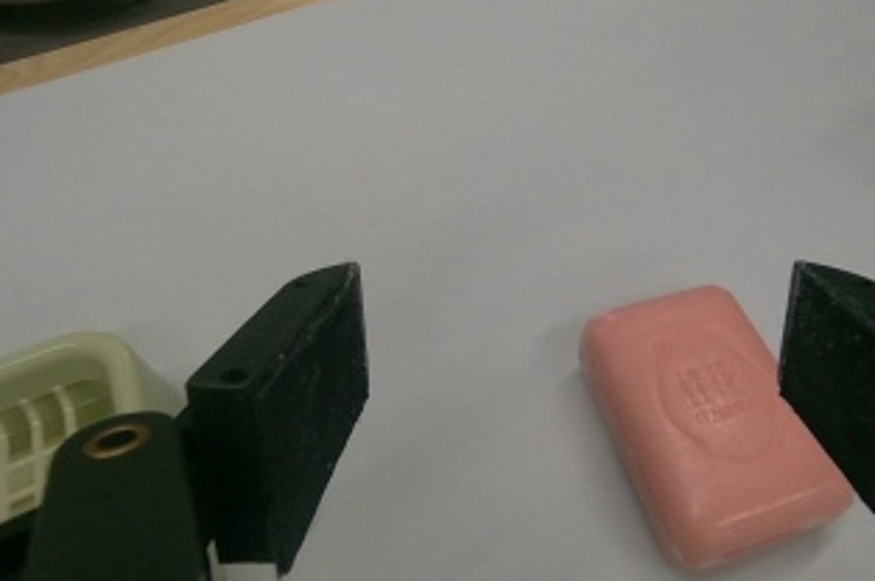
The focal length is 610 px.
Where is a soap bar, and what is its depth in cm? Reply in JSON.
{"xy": [714, 423], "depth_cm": 16.6}
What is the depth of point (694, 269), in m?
0.238
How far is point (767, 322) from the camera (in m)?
0.222
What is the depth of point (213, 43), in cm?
34.1
